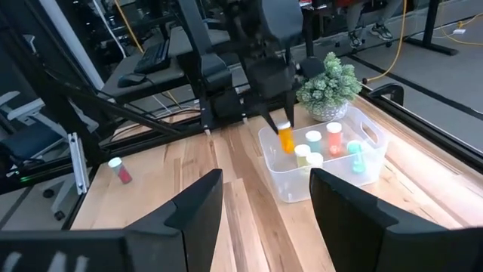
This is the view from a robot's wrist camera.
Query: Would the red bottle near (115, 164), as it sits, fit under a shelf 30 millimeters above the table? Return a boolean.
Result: False
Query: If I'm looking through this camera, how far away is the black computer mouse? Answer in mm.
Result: 934
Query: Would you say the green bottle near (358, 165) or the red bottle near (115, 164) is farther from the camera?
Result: red bottle
